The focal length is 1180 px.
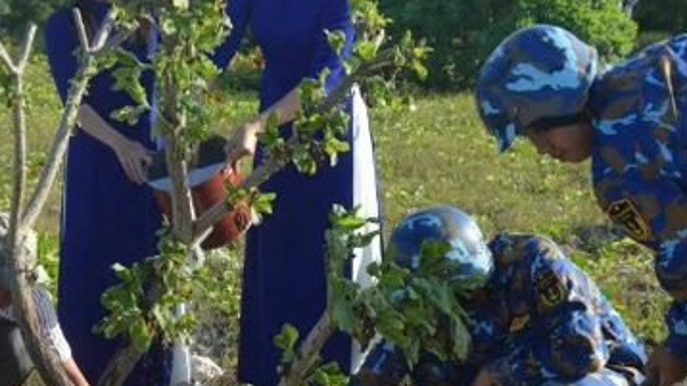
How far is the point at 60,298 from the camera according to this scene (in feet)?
13.3

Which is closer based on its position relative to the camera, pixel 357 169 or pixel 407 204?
pixel 357 169

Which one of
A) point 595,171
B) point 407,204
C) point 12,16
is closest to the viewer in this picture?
point 595,171

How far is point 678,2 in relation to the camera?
60.3 ft

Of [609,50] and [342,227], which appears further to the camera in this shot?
[609,50]

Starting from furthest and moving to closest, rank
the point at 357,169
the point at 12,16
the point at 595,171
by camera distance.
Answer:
the point at 12,16, the point at 357,169, the point at 595,171

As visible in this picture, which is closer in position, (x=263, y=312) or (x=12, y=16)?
(x=263, y=312)

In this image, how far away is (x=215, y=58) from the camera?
12.8 ft

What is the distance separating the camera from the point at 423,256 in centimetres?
261

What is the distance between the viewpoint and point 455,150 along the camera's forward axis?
884cm

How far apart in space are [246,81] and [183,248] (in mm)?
11790

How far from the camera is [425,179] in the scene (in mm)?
7859

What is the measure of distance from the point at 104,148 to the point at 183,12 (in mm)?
1247

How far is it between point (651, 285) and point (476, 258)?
7.99 feet

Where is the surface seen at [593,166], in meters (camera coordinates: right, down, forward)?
(0.52, -0.05, 2.54)

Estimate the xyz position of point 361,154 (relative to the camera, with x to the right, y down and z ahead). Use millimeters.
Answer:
(56, -123, 3850)

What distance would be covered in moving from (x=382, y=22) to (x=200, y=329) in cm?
224

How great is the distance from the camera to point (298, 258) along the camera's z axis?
3906 millimetres

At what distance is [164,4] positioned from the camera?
2794 millimetres

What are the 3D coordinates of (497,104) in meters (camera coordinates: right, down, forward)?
(0.32, -0.18, 2.50)

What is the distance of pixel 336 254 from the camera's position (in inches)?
104

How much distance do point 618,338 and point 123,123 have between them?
173 cm

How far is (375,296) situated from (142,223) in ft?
5.47
